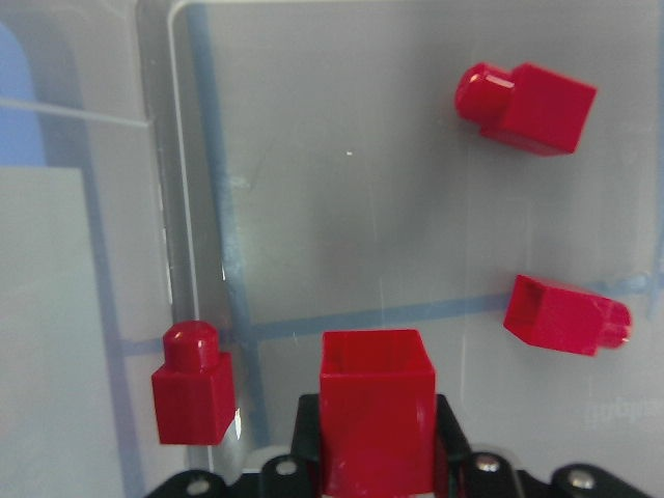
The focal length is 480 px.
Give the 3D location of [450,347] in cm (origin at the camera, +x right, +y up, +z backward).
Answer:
(6.5, -5.7, -27.5)

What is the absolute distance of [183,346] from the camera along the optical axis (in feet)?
0.764

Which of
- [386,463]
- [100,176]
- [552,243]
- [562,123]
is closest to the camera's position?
[386,463]

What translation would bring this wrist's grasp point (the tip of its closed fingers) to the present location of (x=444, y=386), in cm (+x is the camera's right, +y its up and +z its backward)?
(5.1, -2.2, -11.8)

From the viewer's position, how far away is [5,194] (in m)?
0.246

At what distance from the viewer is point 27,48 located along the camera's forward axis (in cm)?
23.4

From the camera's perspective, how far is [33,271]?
0.831ft

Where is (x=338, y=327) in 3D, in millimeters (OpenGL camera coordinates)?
(1, -44, -268)

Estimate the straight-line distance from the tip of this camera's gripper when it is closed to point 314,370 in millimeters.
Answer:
114

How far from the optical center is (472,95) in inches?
8.91

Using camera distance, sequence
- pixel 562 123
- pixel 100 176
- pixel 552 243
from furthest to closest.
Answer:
pixel 552 243 > pixel 100 176 > pixel 562 123

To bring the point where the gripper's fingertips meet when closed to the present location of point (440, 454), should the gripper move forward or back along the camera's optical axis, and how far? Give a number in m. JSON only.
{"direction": "back", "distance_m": 0.034}

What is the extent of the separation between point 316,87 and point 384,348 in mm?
153

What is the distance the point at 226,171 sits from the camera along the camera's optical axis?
0.824 feet

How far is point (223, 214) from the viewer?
25.4 cm

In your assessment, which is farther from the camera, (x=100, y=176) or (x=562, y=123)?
(x=100, y=176)

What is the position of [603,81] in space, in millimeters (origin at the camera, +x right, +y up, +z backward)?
(142, 89, -255)

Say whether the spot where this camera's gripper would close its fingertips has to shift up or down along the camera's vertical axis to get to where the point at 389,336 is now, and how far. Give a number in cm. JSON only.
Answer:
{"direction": "up", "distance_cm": 3.0}

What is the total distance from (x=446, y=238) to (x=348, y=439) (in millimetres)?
156

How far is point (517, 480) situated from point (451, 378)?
0.173 meters

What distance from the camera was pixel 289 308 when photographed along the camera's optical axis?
26.5 cm

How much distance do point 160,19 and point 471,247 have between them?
0.200 metres

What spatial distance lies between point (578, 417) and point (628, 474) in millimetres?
53

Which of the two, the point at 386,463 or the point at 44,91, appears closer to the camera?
the point at 386,463

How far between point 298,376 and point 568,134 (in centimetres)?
18.8

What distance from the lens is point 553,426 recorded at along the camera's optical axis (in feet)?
0.940

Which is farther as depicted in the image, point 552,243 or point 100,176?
point 552,243
